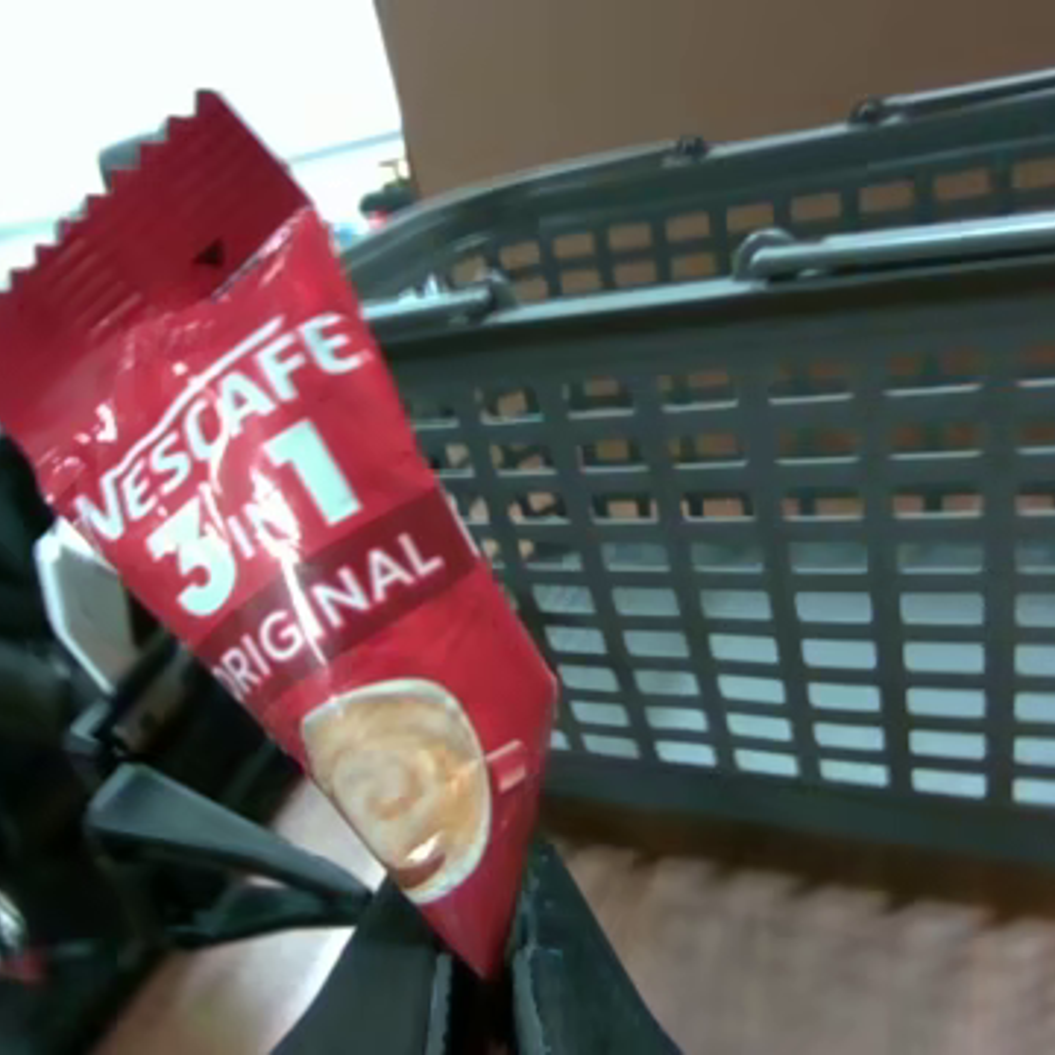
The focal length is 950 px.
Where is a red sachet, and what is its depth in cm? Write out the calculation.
Pixel: (171, 356)
Endpoints: (67, 225), (543, 751)
Size in the image = √((543 − 67)² + (751 − 225)²) = 709 px
Physical size ≈ 5.7 cm
Depth = focal length × physical size / size in the image = 950 × 5.7 / 709 = 7.6 cm
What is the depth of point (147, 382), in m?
0.075
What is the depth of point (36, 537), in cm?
31.8
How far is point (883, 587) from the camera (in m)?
0.342
